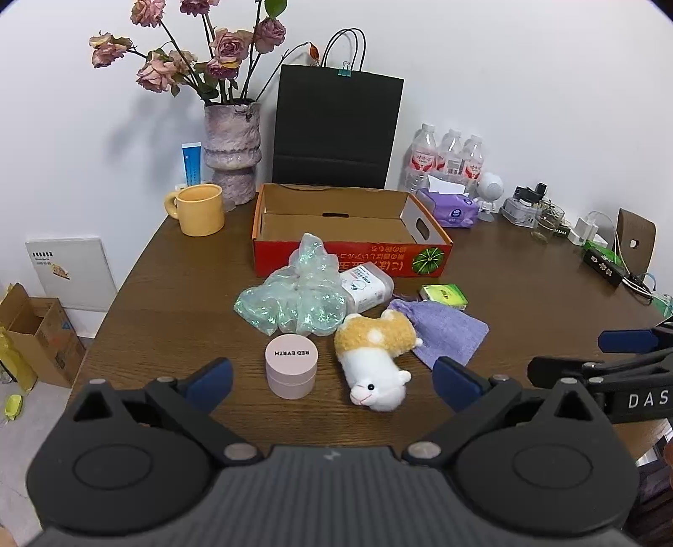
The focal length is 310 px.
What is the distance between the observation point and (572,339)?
1.485 feet

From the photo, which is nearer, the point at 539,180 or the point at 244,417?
the point at 244,417

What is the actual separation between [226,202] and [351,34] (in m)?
0.495

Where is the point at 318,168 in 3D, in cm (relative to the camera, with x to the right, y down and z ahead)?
(-3.2, -24.6, 64.6)

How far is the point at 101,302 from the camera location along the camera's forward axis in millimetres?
957

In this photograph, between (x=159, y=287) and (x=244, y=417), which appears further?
(x=159, y=287)

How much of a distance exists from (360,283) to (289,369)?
17.9 cm

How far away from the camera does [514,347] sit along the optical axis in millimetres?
428

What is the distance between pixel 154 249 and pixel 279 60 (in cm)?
50.0

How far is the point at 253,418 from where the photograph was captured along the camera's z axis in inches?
12.08

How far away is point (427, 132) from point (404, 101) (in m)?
0.097

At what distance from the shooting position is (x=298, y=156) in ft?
2.053

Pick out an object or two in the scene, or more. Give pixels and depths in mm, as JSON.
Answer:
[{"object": "iridescent plastic bag", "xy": [295, 295], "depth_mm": 378}, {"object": "black paper bag", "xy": [337, 126], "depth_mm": 594}, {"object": "open red cardboard box", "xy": [349, 261], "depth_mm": 494}, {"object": "pink jar", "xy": [291, 366], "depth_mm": 307}, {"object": "yellow mug", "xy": [200, 211], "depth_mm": 541}, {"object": "white wipes pack", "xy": [368, 286], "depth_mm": 436}]

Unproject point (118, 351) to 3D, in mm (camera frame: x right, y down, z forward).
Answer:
(-286, 92, 340)

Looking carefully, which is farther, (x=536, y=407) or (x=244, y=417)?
(x=244, y=417)

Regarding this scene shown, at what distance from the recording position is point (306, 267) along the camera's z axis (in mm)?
397

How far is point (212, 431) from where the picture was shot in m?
0.065

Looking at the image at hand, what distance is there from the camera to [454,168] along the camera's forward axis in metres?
0.736
